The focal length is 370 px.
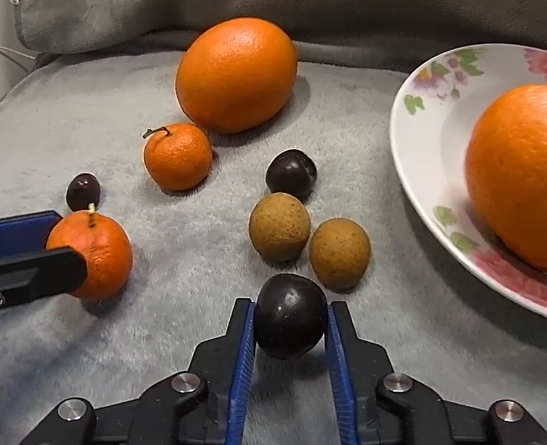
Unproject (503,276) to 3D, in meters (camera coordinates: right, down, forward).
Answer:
(0.078, 0.019, 0.109)

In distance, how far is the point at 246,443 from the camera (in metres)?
0.116

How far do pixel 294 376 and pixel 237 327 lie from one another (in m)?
0.040

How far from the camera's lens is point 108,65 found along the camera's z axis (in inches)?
12.49

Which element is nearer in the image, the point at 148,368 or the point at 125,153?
the point at 148,368

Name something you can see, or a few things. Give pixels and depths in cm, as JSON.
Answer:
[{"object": "floral plate", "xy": [429, 150], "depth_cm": 15.6}, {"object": "dark plum", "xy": [289, 315], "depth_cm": 10.8}]

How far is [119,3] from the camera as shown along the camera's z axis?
26.0cm

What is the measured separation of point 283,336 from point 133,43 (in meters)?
0.327

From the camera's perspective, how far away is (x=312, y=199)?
0.176 m

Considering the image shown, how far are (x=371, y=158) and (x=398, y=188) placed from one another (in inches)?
0.93

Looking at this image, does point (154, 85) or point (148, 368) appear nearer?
point (148, 368)

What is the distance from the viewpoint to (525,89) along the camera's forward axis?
10.0cm

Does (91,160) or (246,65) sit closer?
(246,65)

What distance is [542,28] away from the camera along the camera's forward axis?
0.159m

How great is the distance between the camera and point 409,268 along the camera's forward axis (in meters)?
0.146

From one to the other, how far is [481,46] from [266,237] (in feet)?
0.557

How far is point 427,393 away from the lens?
0.238 feet

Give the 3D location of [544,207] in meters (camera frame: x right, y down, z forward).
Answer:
(0.081, -0.004, 0.090)
